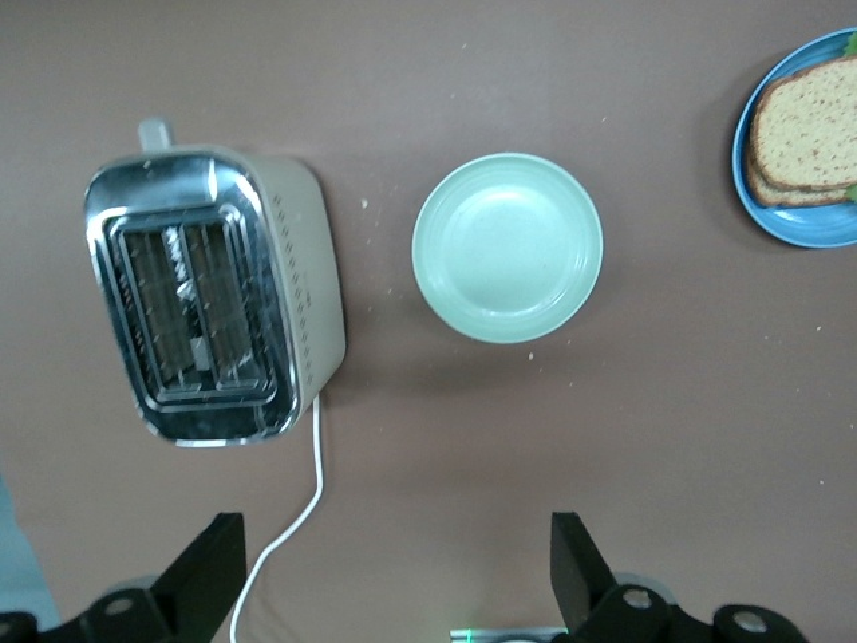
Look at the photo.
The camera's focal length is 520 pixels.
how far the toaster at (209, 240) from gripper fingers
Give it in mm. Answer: ~354 millimetres
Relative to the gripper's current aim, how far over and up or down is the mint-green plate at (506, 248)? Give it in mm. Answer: right by 90 millimetres; up by 112 millimetres
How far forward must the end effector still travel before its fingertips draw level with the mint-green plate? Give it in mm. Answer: ~410 millimetres
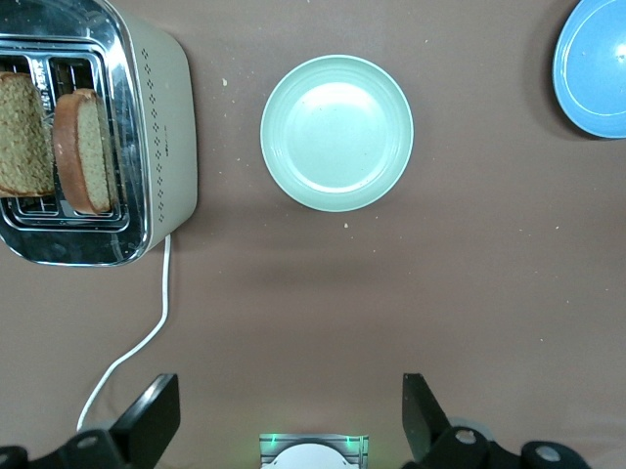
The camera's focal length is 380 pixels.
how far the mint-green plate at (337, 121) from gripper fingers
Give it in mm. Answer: ~404 millimetres
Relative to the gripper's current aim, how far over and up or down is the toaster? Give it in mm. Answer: left by 194 millimetres; up by 211 millimetres
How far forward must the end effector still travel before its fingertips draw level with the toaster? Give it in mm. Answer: ~169 millimetres
